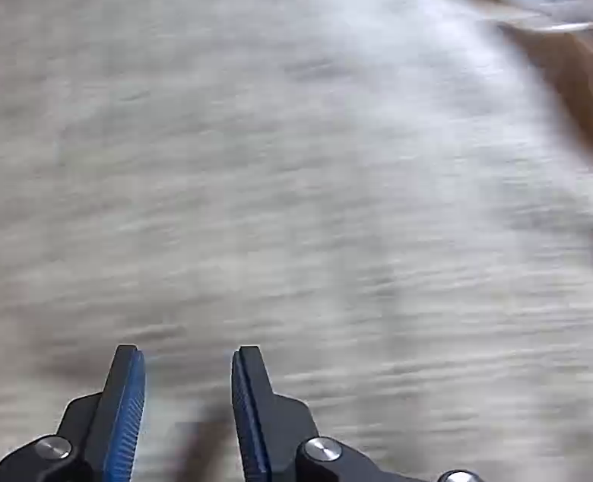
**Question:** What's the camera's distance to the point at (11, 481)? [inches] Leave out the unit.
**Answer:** 2.2

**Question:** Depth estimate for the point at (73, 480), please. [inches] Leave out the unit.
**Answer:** 2.5

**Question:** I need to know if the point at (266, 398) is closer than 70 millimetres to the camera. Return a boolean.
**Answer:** false

